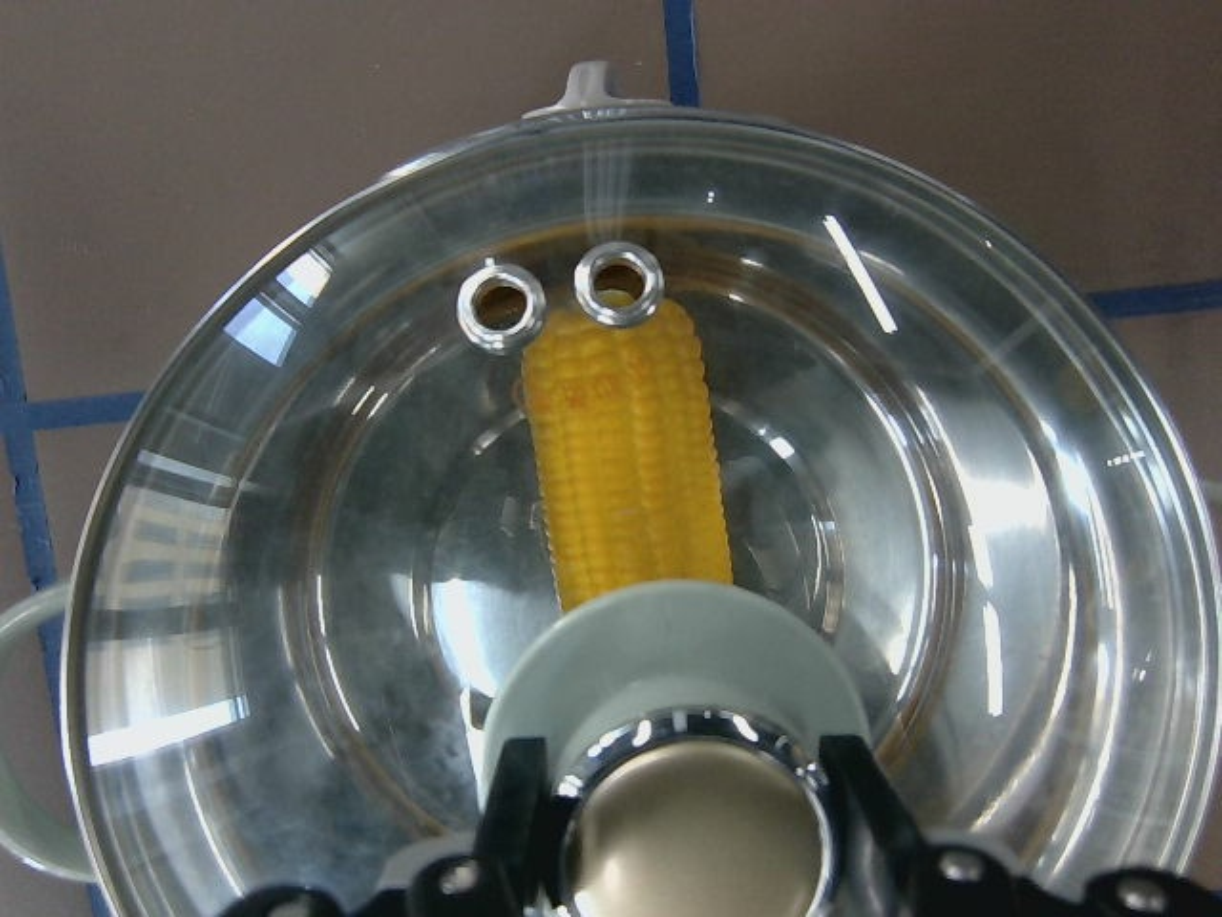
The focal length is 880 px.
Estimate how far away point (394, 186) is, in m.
0.18
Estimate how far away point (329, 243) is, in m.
0.18
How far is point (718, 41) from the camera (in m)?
0.30
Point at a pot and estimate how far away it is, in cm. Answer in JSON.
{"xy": [312, 581], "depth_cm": 22.8}
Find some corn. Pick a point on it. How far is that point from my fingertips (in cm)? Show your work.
Where the fingertips would meet: at (682, 784), depth ≈ 16.0 cm
Corn: at (617, 396), depth ≈ 21.7 cm
Ahead = object depth − fingertip depth = 21.7 − 16.0 = 5.7 cm
Right of the fingertips ≈ -1.2 cm
Down from the fingertips ≈ -7.4 cm
Distance = √(ahead² + right² + down²) = √(5.7² + (-1.2)² + (-7.4)²) = 9.4 cm
